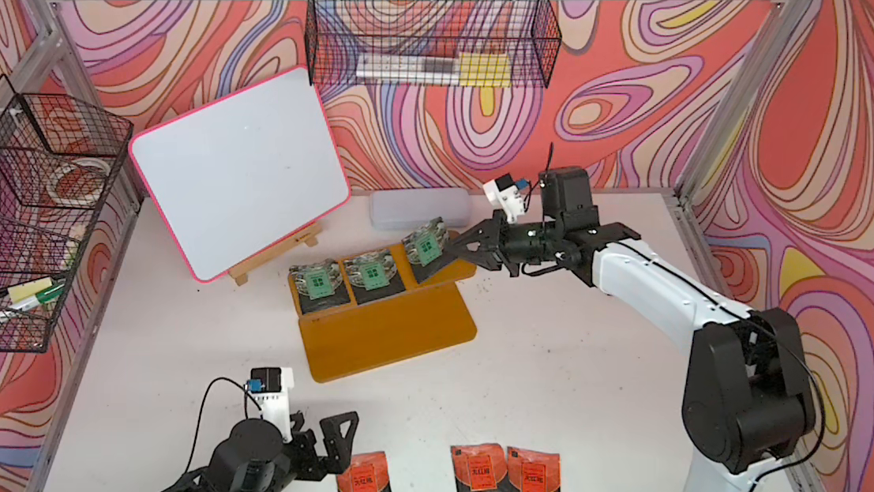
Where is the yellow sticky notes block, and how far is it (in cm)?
(495, 66), 92.9 cm
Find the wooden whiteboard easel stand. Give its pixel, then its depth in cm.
(308, 236), 110.0 cm
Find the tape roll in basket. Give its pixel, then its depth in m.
(99, 166), 0.892 m
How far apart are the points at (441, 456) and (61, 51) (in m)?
0.899
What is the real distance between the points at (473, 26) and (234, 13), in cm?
40.2
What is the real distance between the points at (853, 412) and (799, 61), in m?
0.553
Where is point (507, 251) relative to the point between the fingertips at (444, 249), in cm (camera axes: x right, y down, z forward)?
8.0, 0.3, -7.0
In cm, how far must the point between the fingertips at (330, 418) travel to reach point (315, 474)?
10.9
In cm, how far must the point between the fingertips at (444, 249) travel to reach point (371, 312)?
14.8
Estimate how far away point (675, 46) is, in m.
1.018
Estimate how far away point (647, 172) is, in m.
1.246
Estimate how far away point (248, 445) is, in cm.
59.7
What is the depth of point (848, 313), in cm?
82.9
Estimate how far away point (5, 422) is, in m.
0.852
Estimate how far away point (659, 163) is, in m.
1.219
